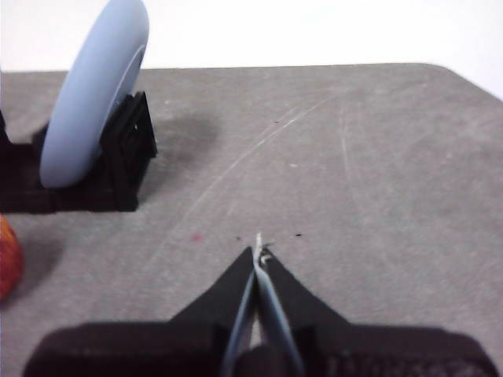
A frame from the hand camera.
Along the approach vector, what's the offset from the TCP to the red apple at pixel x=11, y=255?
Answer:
Approx. 10.1cm.
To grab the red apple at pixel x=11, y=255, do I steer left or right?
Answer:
Left.
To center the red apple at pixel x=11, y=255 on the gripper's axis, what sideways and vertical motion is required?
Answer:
Left by 17.3cm and down by 6.3cm.
